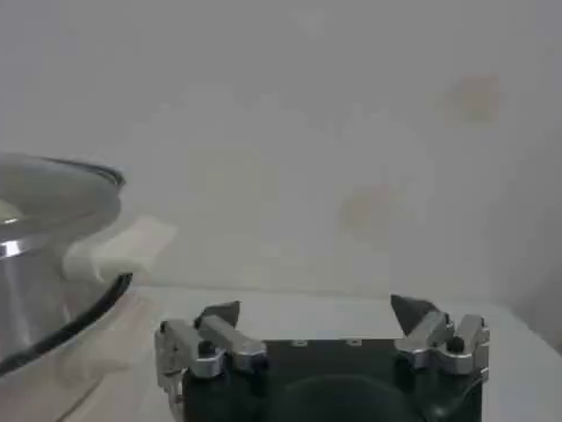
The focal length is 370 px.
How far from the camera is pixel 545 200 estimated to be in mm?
547

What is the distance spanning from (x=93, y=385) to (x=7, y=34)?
489mm

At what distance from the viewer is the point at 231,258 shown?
1.912ft

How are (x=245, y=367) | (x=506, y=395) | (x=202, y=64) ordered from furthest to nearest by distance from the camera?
(x=202, y=64) → (x=506, y=395) → (x=245, y=367)

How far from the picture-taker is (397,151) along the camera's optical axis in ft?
1.75

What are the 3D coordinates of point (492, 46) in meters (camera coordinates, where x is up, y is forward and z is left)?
(0.224, 0.493, -0.289)

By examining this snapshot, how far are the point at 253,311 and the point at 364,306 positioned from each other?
169 millimetres

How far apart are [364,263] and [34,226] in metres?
0.47

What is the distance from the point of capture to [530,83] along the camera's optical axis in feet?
1.65

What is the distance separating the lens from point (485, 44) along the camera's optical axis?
1.615ft

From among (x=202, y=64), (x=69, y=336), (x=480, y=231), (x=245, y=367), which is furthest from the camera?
(x=480, y=231)

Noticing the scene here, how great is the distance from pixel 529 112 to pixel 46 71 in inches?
26.57

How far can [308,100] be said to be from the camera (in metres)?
0.52

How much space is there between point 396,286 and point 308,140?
0.27 meters

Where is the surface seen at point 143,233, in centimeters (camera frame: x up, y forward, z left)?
(-1.5, 24.9, 9.0)

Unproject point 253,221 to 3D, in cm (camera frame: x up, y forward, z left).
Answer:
(-1.6, 56.6, 4.1)

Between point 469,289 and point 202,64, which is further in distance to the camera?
point 469,289

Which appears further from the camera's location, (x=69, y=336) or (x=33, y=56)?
(x=33, y=56)

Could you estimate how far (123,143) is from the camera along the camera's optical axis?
0.54 metres

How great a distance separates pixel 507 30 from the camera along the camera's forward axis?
48.7 centimetres

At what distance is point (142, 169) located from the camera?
0.55 meters

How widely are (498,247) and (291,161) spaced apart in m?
0.35

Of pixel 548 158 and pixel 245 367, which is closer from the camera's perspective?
pixel 245 367
